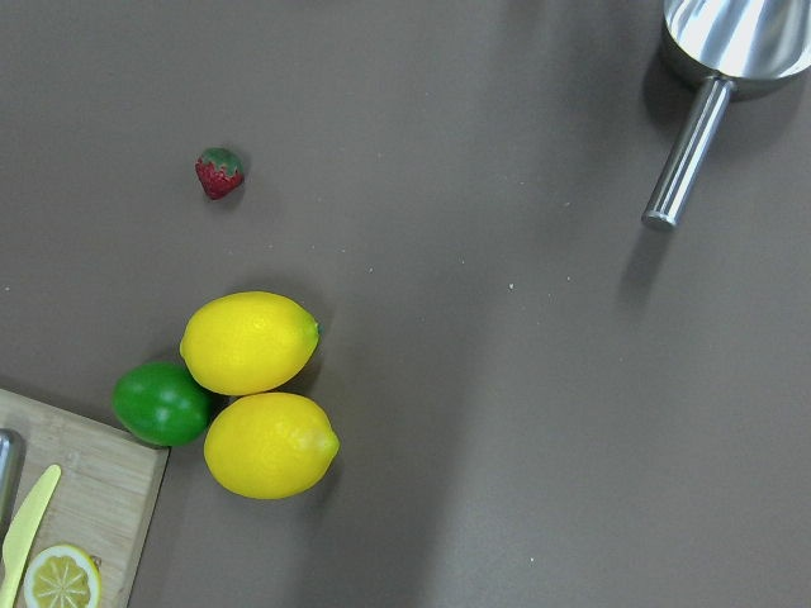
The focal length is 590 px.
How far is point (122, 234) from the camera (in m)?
0.449
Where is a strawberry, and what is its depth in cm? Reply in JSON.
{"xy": [218, 167], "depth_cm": 40.8}
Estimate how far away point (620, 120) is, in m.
0.389
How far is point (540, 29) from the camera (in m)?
0.405
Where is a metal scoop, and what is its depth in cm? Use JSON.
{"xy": [733, 47], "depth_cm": 35.6}
